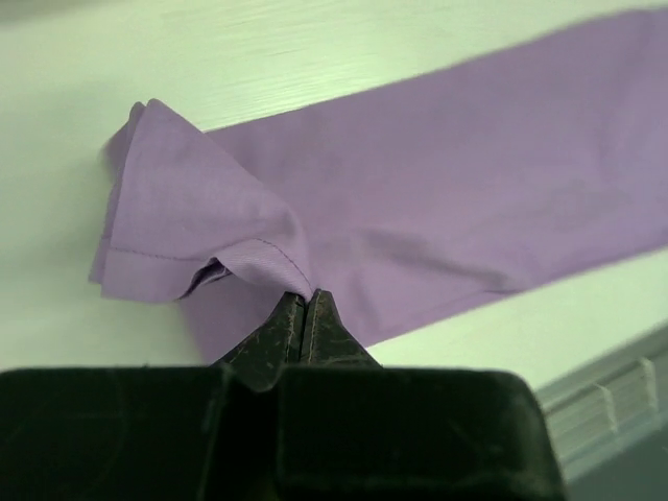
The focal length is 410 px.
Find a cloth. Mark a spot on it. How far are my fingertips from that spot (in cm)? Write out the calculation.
Where the fingertips would meet: at (311, 300), depth ≈ 14.9 cm
Cloth: at (430, 197), depth ≈ 35.5 cm
Forward = object depth - fingertip depth = 35.5 - 14.9 = 20.6 cm
Right of the fingertips ≈ 9.6 cm
Down from the fingertips ≈ -6.6 cm
Distance = √(forward² + right² + down²) = √(20.6² + 9.6² + (-6.6)²) = 23.7 cm
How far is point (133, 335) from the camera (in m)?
0.297
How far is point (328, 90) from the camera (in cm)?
31.3
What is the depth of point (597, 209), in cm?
41.9
